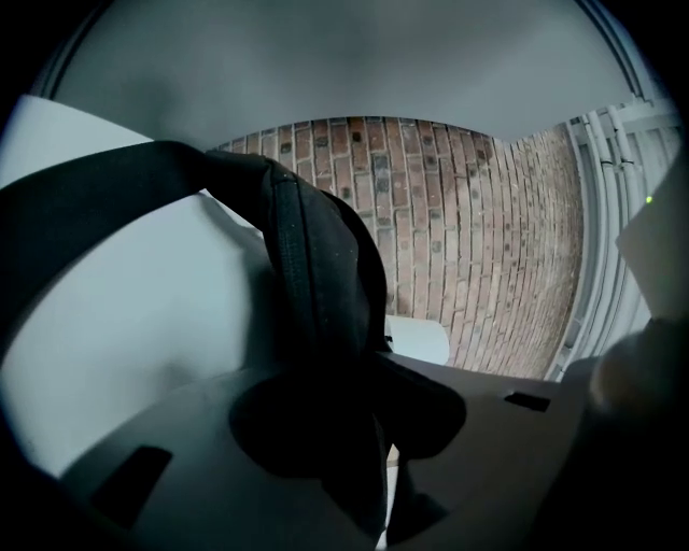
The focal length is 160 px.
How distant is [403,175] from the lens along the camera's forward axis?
461 millimetres

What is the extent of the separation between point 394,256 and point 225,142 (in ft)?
2.294

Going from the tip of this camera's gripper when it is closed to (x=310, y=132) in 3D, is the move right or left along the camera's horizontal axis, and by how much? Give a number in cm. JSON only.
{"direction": "left", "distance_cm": 12.2}

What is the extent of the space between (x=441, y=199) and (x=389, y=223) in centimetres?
20.7

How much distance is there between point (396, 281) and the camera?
53.8 centimetres

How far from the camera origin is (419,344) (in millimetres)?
385

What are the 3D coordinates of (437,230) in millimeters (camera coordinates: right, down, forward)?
(310, -143, 498)

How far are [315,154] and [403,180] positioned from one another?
0.290 m

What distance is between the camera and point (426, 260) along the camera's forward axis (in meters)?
0.521

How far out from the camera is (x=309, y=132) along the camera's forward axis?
0.429 m

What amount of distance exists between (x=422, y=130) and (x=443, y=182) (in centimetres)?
19.8

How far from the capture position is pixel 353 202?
0.483 m

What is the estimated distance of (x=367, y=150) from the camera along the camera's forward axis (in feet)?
1.455

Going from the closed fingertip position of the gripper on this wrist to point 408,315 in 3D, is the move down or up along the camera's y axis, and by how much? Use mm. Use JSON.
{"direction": "down", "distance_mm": 104}

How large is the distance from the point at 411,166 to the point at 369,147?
0.485ft

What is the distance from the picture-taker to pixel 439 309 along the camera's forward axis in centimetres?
56.1

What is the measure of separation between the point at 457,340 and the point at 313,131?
3.180 feet

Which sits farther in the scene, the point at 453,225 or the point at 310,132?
the point at 453,225

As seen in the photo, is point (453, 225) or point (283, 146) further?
point (453, 225)

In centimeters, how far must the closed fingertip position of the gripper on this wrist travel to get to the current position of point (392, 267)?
44.8

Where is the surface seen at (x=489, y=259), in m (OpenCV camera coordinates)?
(0.564, -0.052, 0.517)

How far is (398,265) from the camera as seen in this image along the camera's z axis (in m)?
0.526

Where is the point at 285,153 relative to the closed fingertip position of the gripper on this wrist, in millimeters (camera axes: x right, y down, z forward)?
(-203, -447, 335)

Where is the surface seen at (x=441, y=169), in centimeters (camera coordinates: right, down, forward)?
(32.7, -35.4, 45.1)
